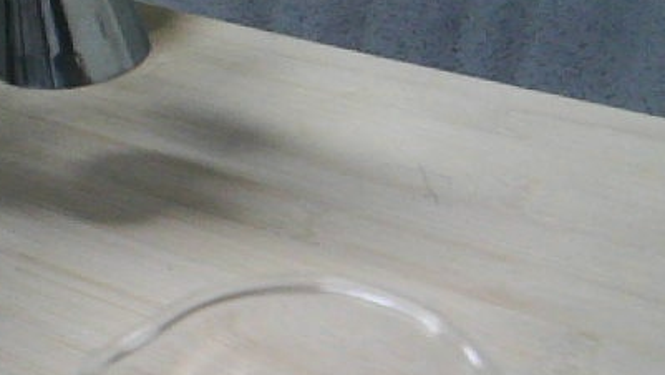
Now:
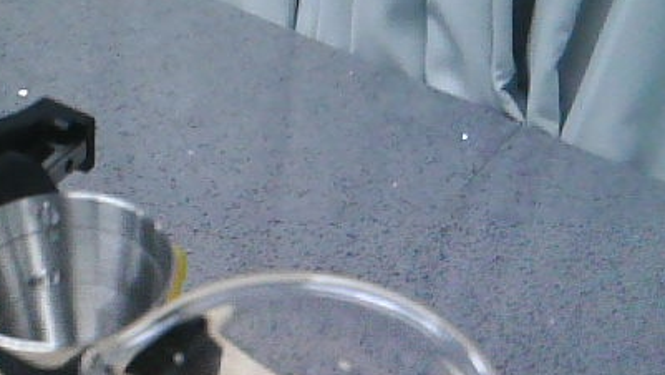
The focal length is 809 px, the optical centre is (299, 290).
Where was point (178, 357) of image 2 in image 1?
moved
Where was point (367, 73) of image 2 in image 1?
out of view
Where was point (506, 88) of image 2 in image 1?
out of view
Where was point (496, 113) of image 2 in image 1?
out of view
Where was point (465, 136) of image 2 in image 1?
out of view
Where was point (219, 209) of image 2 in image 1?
out of view
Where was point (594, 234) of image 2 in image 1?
out of view
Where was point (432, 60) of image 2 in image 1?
out of view
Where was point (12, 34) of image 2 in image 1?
out of view
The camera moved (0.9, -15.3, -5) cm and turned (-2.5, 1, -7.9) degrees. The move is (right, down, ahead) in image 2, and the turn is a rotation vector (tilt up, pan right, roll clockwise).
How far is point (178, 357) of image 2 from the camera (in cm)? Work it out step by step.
Same point in image 1: it moved, so can't triangulate
Depth ≈ 10.3 cm
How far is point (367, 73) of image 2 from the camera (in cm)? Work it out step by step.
Same point in image 1: out of view, so can't triangulate
Depth ≈ 62.5 cm
